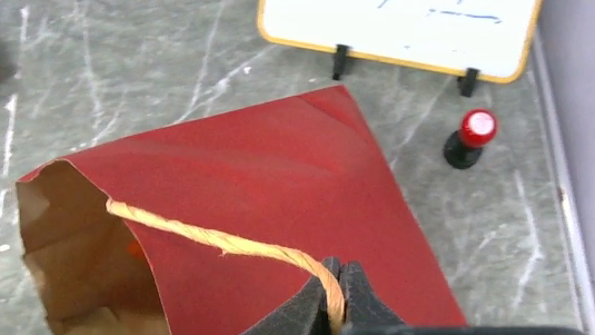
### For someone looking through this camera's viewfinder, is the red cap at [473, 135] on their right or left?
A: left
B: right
B: right

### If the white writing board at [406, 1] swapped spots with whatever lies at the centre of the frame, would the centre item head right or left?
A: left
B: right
B: right

